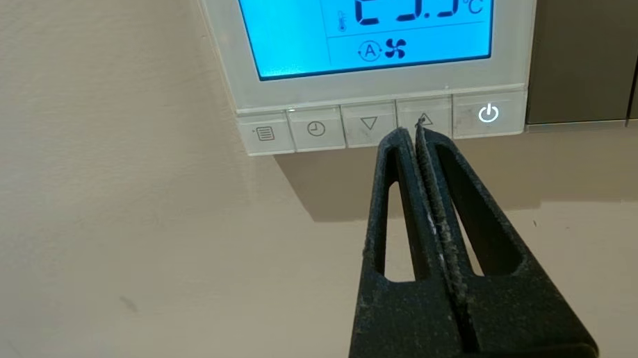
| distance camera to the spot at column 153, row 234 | 8 in. |
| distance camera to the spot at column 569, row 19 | 4 in. |
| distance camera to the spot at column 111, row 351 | 11 in. |
